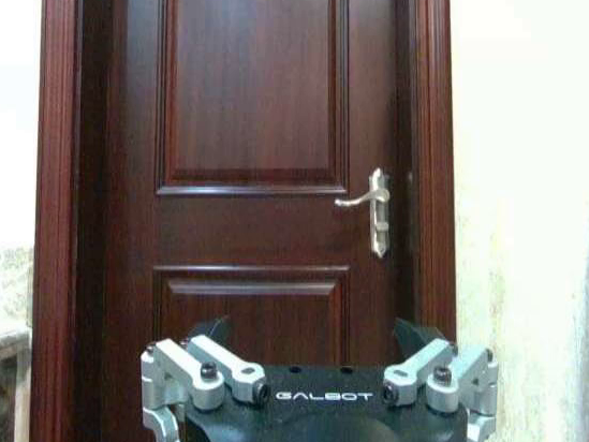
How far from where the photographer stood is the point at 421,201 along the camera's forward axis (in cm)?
68.7

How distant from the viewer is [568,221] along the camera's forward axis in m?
0.677

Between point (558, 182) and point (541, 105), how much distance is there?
12.1cm

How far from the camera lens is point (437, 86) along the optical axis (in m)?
0.682

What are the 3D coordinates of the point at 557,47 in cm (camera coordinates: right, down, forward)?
(53.8, -26.5, 69.2)

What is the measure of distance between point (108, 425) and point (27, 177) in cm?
43.9

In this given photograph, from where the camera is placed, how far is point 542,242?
677 mm

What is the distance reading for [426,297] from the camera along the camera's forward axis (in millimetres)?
670

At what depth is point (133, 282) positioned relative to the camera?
799 mm

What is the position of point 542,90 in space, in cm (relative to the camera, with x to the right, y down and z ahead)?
(50.4, -19.8, 68.9)

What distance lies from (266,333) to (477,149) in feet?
1.750

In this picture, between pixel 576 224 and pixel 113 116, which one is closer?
pixel 576 224

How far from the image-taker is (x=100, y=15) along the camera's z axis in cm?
77.7

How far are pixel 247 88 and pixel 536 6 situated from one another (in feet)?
2.052

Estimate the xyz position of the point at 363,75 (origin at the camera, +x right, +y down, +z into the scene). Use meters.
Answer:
(0.163, -0.255, 0.802)

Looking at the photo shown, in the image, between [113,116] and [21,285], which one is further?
[113,116]

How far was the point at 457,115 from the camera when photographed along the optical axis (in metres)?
0.694

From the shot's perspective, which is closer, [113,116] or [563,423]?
[563,423]

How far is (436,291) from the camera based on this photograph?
664 mm

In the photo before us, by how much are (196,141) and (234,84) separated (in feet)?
0.437

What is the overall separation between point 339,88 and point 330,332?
42.0 centimetres
